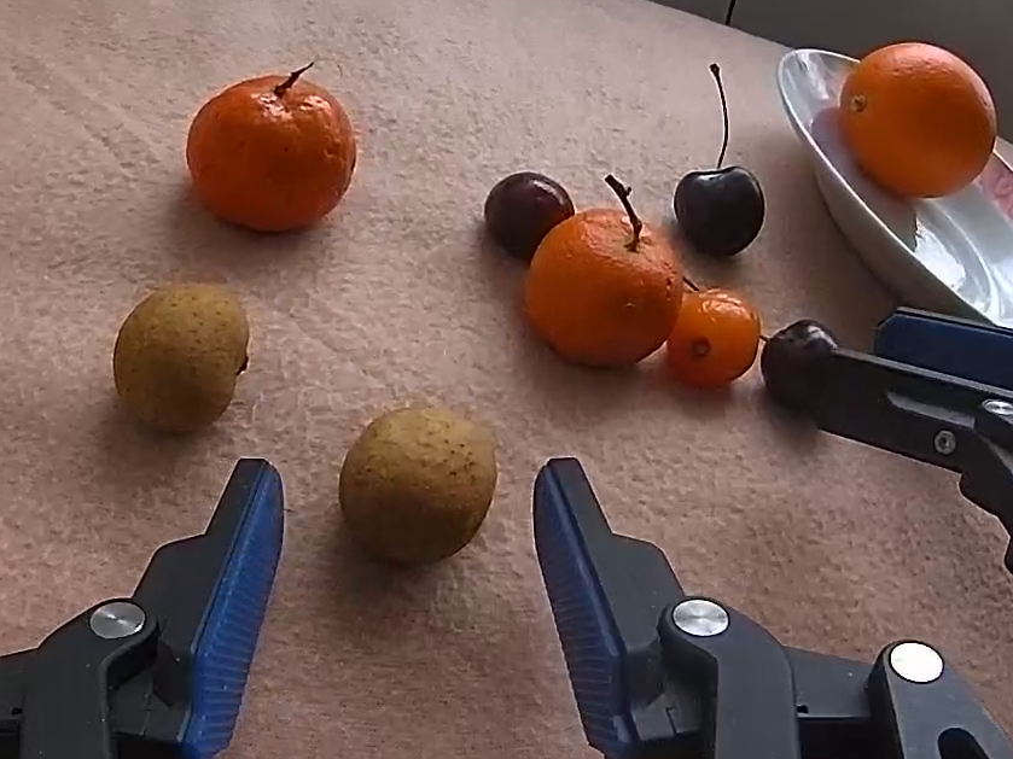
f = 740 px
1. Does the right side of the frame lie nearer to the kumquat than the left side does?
yes
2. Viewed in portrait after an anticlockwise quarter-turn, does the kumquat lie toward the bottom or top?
top
